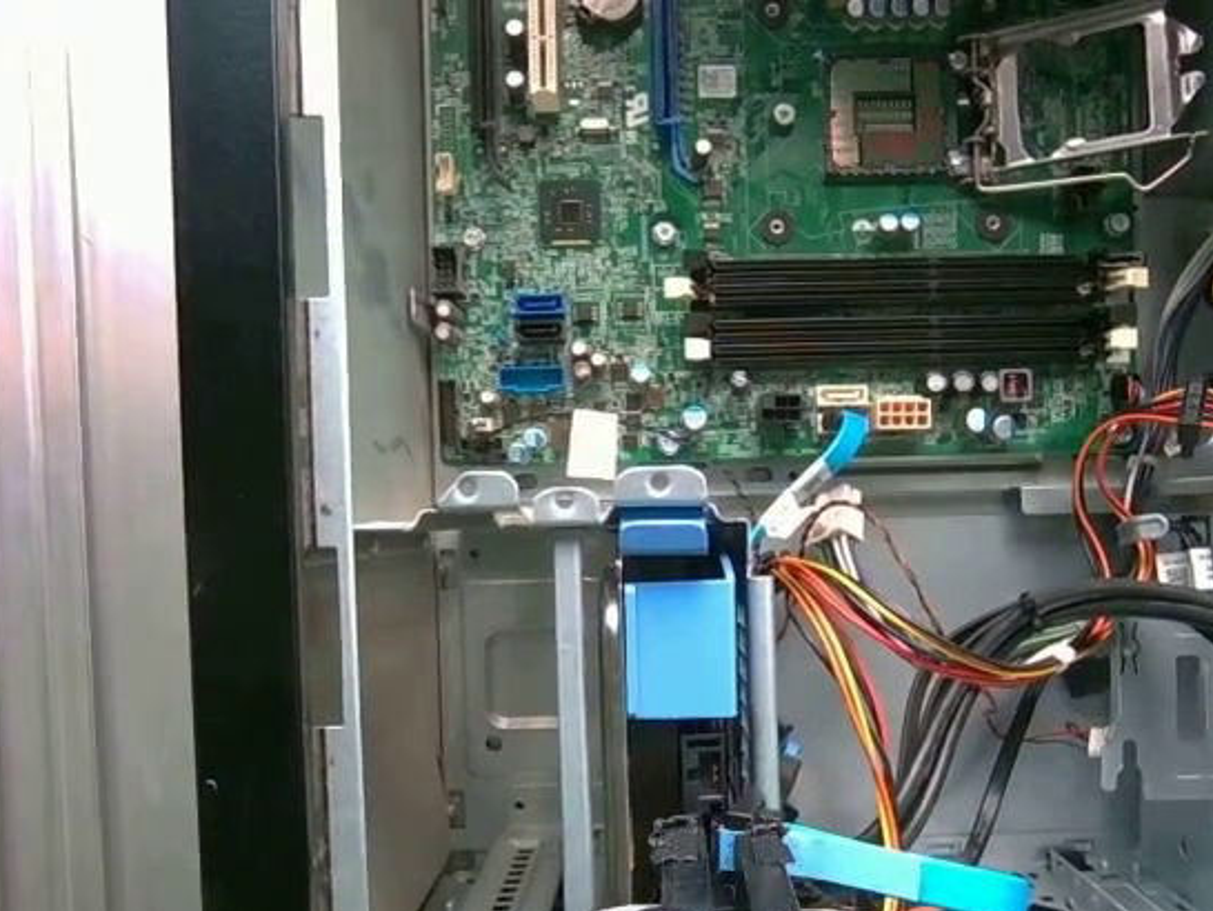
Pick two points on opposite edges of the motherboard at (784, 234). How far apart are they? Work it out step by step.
Real size ≈ 24.6 cm
Endpoints: (432, 234), (1131, 234)
Apparent size = 1131 − 432 = 699 px
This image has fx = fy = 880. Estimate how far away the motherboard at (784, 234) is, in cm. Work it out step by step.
Depth = focal length × real size / apparent size = 880 × 24.6 / 699 = 31.0 cm
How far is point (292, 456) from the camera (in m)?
0.150
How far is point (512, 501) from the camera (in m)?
0.165
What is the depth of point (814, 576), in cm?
26.7
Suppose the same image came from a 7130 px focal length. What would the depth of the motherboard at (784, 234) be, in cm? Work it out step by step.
Depth = focal length × real size / apparent size = 7130 × 24.6 / 699 = 250.9 cm
